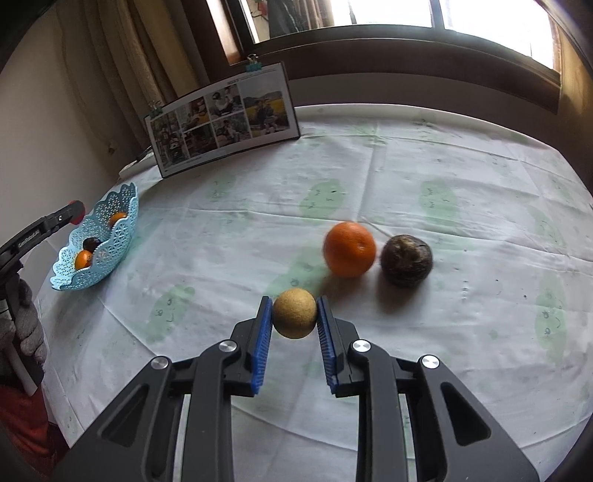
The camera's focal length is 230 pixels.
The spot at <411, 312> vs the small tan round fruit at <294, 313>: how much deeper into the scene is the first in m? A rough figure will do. 0.03 meters
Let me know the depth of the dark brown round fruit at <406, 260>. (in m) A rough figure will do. 0.14 meters
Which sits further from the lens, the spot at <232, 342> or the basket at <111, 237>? The basket at <111, 237>
